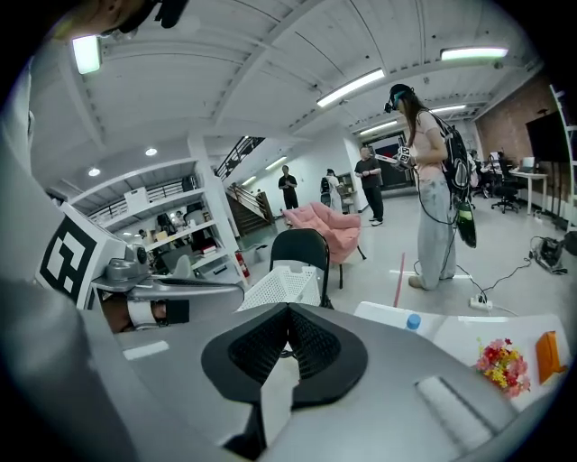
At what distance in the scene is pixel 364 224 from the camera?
2774mm

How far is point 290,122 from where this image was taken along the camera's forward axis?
281.9cm

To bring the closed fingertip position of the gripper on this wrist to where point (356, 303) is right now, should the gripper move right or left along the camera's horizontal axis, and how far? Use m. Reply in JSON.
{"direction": "right", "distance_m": 0.589}

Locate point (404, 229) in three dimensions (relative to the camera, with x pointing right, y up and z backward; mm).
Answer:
(1974, 96, -1918)

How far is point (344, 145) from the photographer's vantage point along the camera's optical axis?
134.60 inches

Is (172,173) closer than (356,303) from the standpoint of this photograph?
No

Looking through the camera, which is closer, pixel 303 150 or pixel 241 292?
pixel 241 292

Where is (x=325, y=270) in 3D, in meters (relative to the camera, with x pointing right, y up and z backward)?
(0.169, -0.160, -0.599)

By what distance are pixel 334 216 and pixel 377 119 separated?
13.525 feet

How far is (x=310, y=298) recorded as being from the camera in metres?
0.57

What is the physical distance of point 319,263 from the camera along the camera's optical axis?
0.63m

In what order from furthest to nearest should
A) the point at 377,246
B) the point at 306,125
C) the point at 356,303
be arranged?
the point at 306,125 → the point at 377,246 → the point at 356,303

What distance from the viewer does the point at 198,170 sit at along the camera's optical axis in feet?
5.33

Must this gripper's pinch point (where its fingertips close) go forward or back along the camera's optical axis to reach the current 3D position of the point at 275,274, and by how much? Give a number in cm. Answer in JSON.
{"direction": "forward", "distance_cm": 64.3}

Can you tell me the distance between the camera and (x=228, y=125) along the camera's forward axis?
2.05 m

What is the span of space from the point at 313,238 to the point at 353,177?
3819mm

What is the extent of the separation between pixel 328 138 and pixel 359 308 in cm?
465.6

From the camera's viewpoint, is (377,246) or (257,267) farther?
(257,267)

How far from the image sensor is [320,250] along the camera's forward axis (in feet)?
2.08

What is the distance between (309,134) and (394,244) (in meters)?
4.05

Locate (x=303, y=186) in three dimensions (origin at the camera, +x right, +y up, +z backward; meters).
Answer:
(0.541, 1.830, -4.909)

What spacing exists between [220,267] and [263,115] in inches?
118.40

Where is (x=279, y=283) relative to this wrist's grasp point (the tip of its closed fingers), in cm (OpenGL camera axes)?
(-5.0, -22.8, -65.3)

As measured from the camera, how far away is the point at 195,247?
206.1 centimetres

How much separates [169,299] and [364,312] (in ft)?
2.16

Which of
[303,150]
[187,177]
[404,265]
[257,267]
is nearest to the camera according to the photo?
[404,265]

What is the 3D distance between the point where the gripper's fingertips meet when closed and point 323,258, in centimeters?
53.9
